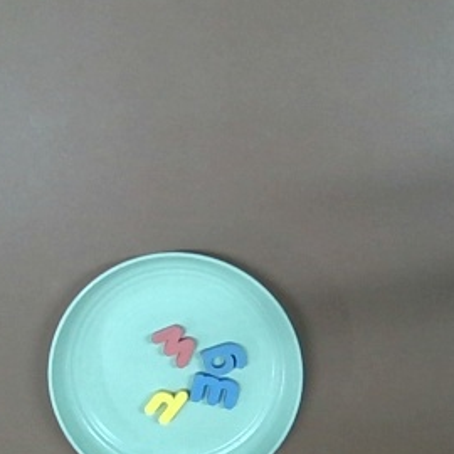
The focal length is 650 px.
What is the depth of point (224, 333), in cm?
52.7
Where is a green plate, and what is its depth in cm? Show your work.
Pixel: (110, 369)
Edges: (49, 374), (301, 374)
Apparent size = 301 - 49 = 252 px
Physical size ≈ 19.9 cm
Distance = focal length × physical size / apparent size = 650 × 19.9 / 252 = 51.3 cm
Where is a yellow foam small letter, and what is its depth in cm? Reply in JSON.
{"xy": [172, 402], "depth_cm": 53.1}
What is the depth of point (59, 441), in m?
0.547
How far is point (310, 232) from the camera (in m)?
0.521
